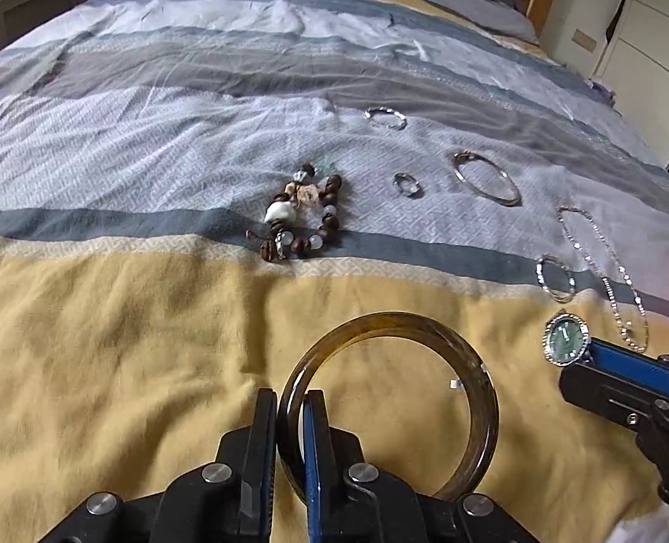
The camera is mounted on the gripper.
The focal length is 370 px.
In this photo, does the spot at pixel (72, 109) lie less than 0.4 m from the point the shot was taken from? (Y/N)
Y
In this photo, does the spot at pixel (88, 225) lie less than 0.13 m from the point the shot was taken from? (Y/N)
N
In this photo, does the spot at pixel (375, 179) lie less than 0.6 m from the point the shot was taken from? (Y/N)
Y
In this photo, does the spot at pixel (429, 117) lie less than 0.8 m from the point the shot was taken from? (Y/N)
Y
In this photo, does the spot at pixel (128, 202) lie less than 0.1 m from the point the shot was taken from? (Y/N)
N
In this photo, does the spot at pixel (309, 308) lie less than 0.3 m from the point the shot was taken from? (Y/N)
Y
